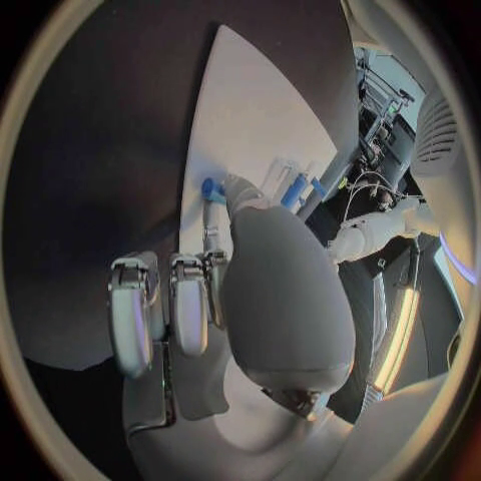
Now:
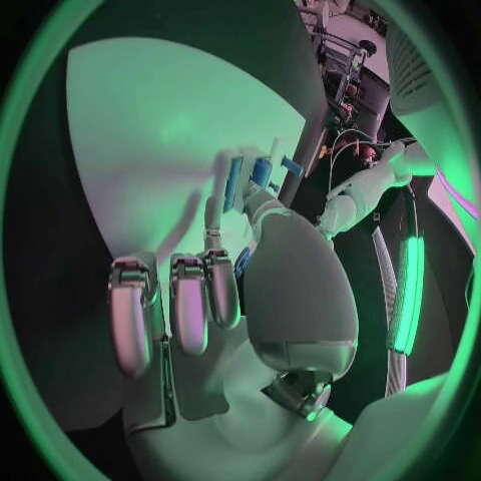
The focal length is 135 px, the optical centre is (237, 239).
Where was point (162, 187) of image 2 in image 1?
[236, 167]
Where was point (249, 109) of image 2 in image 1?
[302, 133]
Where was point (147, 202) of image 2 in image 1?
[223, 173]
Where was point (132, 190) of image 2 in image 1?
[219, 159]
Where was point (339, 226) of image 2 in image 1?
[346, 255]
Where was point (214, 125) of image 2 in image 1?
[280, 137]
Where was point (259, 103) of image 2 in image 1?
[309, 130]
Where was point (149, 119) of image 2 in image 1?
[248, 115]
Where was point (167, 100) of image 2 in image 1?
[262, 108]
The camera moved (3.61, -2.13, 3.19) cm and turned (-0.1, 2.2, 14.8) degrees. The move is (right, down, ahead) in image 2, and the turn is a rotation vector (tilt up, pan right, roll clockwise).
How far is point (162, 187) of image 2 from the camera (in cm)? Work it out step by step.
In image 1: (236, 167)
Lens distortion: too large to triangulate
Depth ≈ 8.9 cm
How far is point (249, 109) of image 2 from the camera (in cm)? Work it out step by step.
In image 1: (302, 133)
Lens distortion: too large to triangulate
Depth ≈ 11.4 cm
